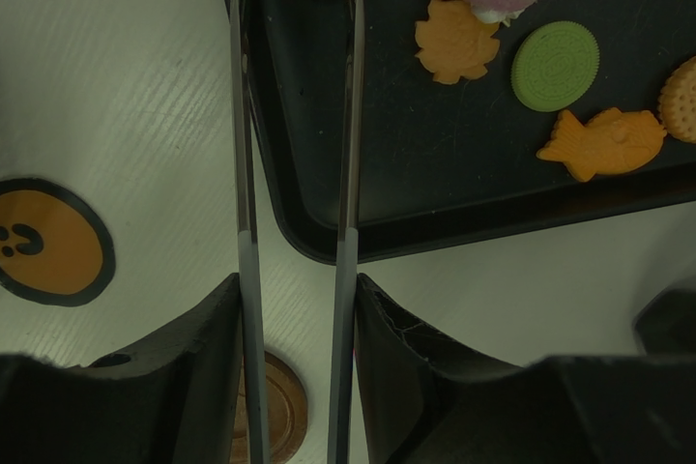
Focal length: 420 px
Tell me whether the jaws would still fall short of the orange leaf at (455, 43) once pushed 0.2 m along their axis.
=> no
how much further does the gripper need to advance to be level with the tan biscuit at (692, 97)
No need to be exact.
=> 0.11 m from the fingertips.
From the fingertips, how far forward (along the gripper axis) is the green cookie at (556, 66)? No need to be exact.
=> About 0.13 m.
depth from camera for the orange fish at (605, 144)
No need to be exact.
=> Close to 0.23 m.
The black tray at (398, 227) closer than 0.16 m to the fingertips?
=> yes
